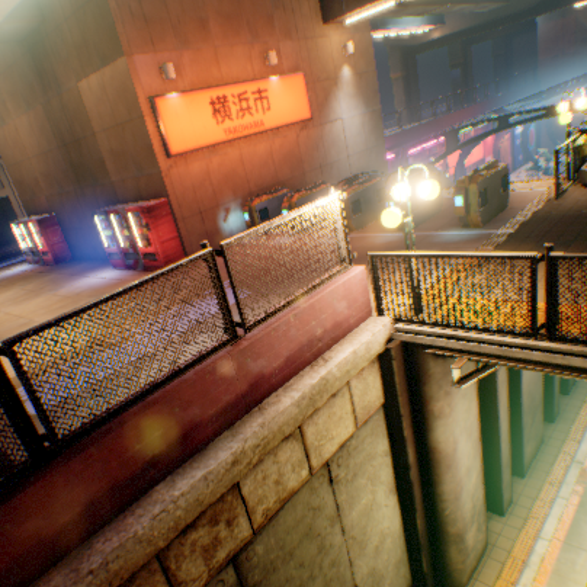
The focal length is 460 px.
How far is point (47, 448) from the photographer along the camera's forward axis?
4.19 metres

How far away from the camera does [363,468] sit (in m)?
7.68

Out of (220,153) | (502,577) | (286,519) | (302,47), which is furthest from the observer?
(302,47)

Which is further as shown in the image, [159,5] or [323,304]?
[159,5]

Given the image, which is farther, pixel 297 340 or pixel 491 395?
pixel 491 395

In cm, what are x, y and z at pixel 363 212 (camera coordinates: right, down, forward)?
(200, -227, 1379)

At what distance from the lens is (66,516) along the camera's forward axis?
4118mm

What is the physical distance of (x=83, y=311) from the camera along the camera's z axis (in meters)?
4.24

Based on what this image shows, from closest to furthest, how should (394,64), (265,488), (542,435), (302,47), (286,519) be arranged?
(265,488), (286,519), (542,435), (302,47), (394,64)

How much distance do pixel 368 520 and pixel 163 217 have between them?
1013 cm

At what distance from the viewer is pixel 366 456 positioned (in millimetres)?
7724

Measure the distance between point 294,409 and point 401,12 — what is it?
104 feet

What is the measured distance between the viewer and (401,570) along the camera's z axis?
356 inches

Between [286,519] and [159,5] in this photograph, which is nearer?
[286,519]

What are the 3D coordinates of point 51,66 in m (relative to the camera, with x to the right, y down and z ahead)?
(-7.86, -7.29, 15.24)

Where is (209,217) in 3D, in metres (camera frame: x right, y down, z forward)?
(-2.72, -2.40, 15.07)

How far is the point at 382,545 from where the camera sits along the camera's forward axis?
8.40m

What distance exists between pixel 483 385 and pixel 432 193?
4.88 meters

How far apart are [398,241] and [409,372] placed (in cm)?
471

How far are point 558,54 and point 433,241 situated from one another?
4895 centimetres

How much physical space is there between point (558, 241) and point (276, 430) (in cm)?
695

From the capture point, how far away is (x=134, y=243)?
14.7 metres

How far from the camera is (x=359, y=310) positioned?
24.7ft
